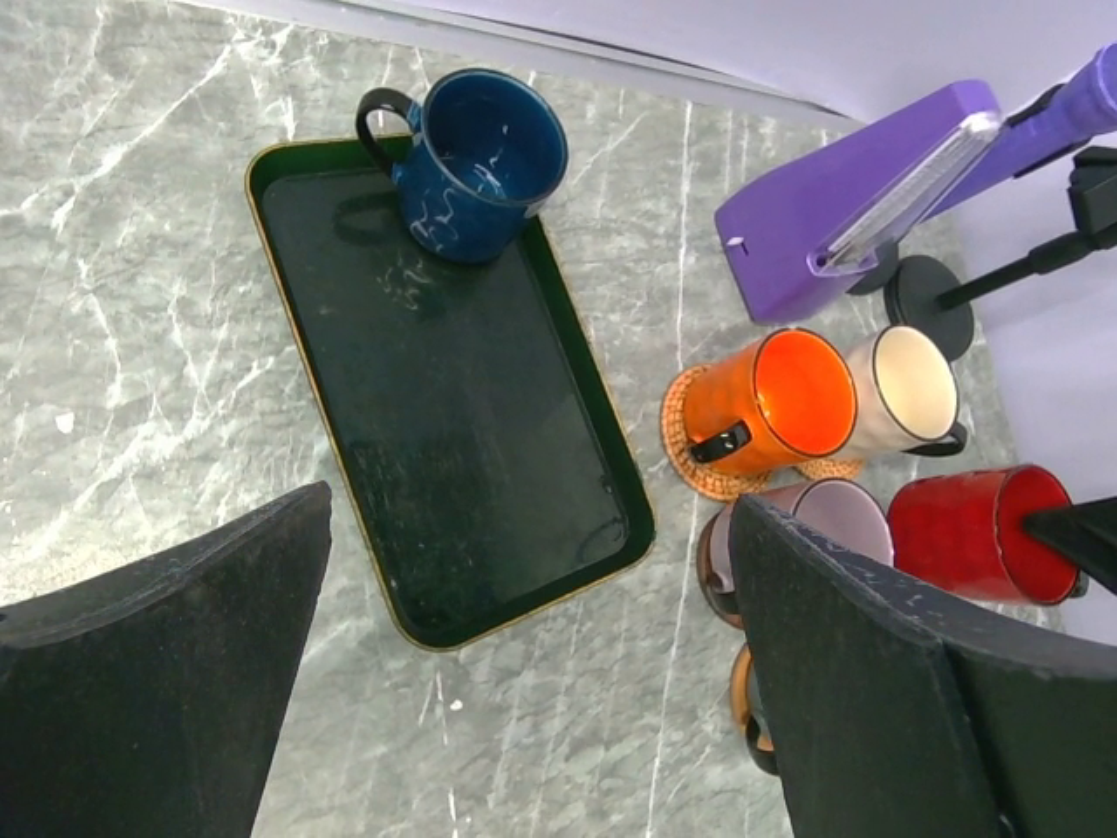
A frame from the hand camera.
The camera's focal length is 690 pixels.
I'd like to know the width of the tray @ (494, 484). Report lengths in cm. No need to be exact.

approx. 18cm

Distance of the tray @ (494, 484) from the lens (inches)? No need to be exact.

approx. 17in

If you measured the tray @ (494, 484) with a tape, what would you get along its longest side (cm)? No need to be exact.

approx. 29cm

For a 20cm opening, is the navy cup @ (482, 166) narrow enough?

yep

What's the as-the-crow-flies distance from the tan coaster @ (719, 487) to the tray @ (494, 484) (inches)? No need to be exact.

approx. 7in

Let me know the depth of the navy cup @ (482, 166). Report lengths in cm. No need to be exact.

approx. 46cm

